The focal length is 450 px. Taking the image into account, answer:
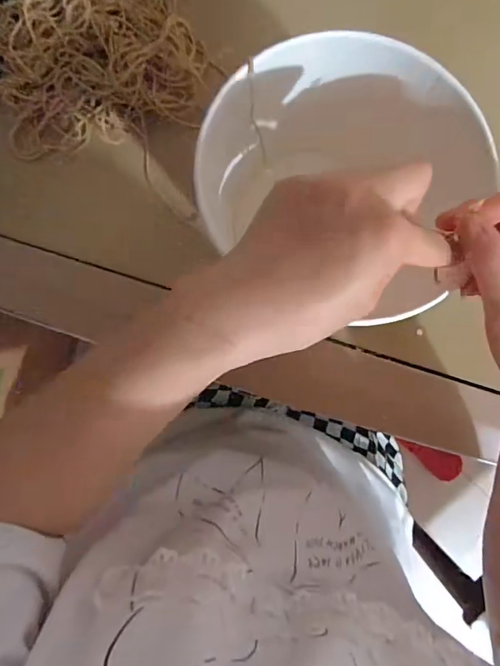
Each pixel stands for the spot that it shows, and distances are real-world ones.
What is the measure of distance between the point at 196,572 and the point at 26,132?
342mm

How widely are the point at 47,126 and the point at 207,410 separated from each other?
310 mm

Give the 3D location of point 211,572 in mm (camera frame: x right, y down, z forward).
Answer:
(-20, 126, 252)

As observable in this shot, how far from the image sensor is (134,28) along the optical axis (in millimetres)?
327

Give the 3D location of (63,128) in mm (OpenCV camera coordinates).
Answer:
(-149, -164, 354)

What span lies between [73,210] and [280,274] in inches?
9.74

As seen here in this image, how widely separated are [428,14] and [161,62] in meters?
0.270

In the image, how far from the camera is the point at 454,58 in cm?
40.7

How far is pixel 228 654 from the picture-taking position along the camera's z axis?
21.8 cm

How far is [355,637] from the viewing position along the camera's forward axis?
0.825 ft

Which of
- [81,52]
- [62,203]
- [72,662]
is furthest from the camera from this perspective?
[62,203]

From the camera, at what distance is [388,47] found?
0.783 feet

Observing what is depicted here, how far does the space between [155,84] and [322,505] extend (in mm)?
349

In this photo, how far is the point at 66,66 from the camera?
0.336 metres

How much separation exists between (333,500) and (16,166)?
37.5 cm

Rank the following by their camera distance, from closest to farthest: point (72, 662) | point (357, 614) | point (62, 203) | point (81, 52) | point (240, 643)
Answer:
point (72, 662)
point (240, 643)
point (357, 614)
point (81, 52)
point (62, 203)

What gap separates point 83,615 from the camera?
225 mm

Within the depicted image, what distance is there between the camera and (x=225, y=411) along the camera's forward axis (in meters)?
0.502

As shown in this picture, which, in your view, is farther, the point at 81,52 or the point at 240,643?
the point at 81,52

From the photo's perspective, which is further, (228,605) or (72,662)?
(228,605)

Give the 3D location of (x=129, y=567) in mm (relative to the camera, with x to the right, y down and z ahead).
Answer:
(-65, 127, 260)

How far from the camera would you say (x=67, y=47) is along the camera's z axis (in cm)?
32.7
